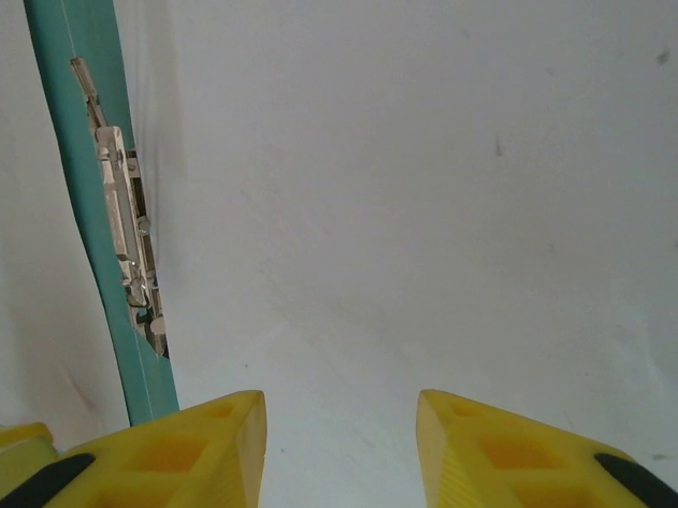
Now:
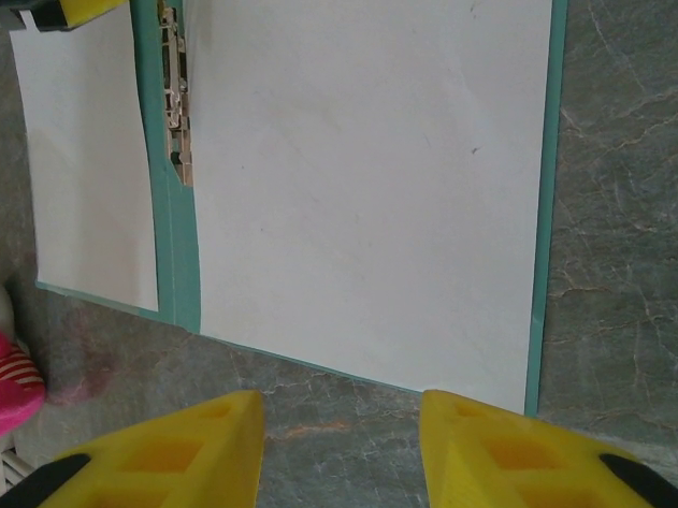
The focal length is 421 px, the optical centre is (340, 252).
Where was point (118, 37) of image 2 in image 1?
[35, 131]
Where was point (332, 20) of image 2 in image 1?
[400, 174]
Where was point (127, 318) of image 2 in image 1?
hidden
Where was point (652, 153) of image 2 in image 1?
out of view
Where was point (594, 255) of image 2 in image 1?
out of view
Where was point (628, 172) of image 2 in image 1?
out of view
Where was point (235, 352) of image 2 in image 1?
out of view
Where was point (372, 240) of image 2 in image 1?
hidden
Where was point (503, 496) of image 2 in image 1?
on the gripper
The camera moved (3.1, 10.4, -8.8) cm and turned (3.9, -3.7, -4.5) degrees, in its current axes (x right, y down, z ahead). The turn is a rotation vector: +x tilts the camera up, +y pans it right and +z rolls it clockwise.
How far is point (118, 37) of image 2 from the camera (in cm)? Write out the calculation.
Match in image 1: (35, 131)
Lens distortion: small
Without the rotation = (35, 131) rotated by (-3.9, 3.7, 4.5) degrees = (88, 145)
Shift in y = 145 - 37 = 108 px
Pixels from centre = 145 - 252 = -107 px
Depth = (focal length * move down - pixels from centre * move ahead) / shift = (421 * 10.4 - (-107) * (-8.8)) / 108 = (4378.4 - 941.6) / 108 = 3436.8 / 108 = 31.8 cm
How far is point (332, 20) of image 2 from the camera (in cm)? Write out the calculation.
Match in image 1: (400, 174)
Lens distortion: small
Without the rotation = (400, 174) rotated by (-3.9, 3.7, 4.5) degrees = (432, 209)
Shift in y = 209 - 20 = 189 px
Pixels from centre = 209 - 252 = -43 px
Depth = (focal length * move down - pixels from centre * move ahead) / shift = (421 * 10.4 - (-43) * (-8.8)) / 189 = (4378.4 - 378.4) / 189 = 4000 / 189 = 21.2 cm
